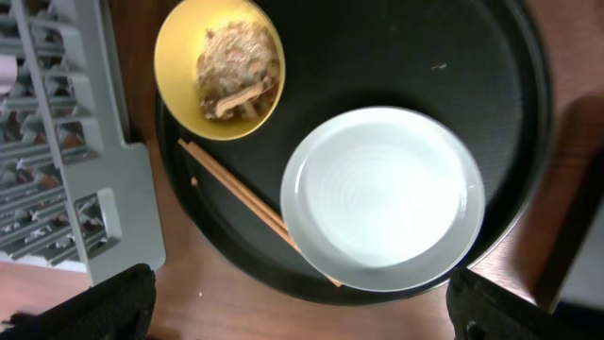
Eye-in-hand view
Depth aside, aligning with the round black tray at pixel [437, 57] needs a move of 0.12 meters right and 0.05 meters up.
Looking through the camera, the yellow bowl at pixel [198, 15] is about 0.27 meters away.
Aiming the tool tip at the yellow bowl without moving forward requires 0.09 meters left and 0.08 meters up.
The along-axis distance from the fingertips to the round black tray works out to 0.21 meters.
